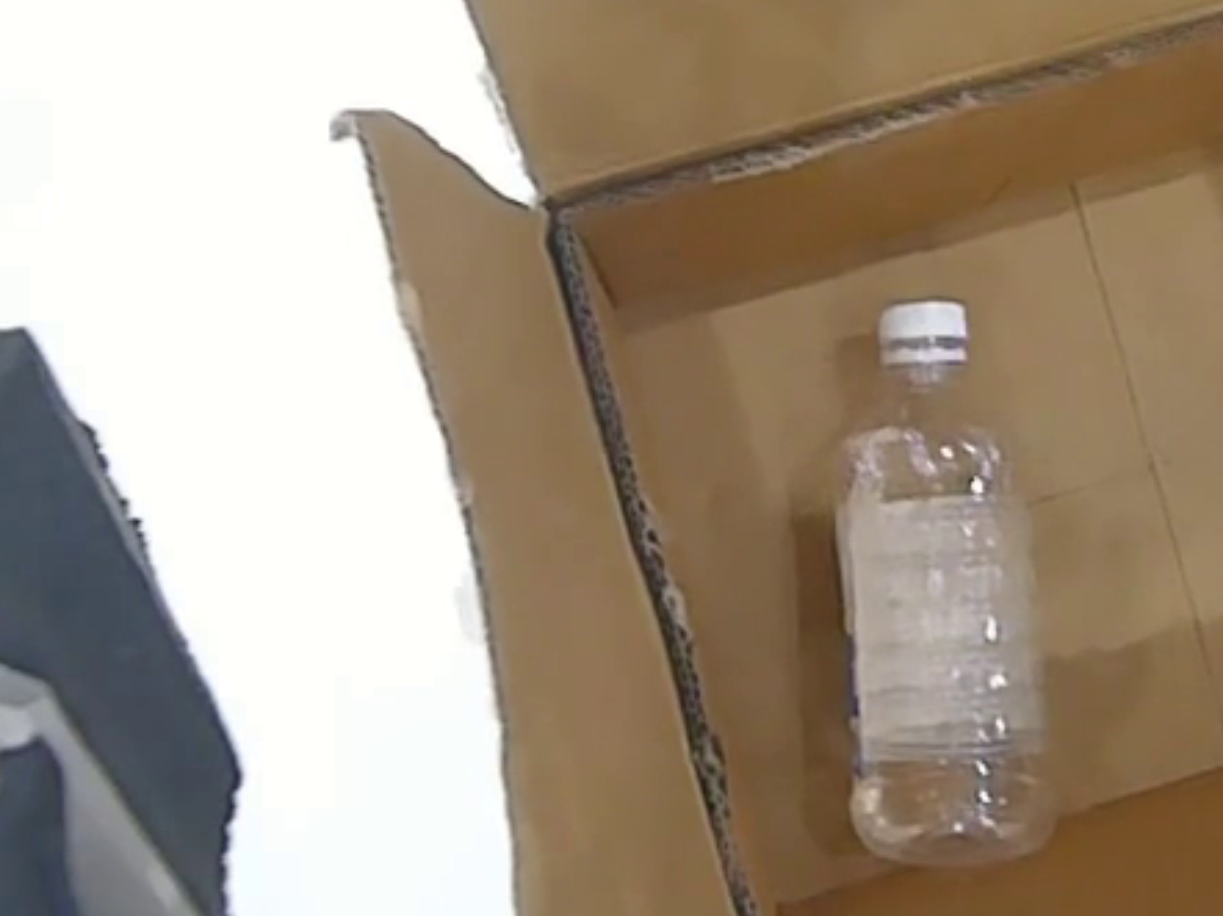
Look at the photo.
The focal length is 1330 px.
**Can you tell whether the bottle seen at (936, 521) is broader than 9.8 centimeters? Return JSON.**
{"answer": false}

**Sanity check: how long is the bottle seen at (936, 521) really? Measure in cm. Return JSON.**
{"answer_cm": 18.5}

**Distance of the bottle seen at (936, 521) relative to the white cap seen at (911, 330)? Measure in cm. Return JSON.**
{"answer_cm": 6.5}

**Estimate how far from the lens the white cap seen at (911, 330) is. Measure in cm. Return JSON.**
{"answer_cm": 44.7}

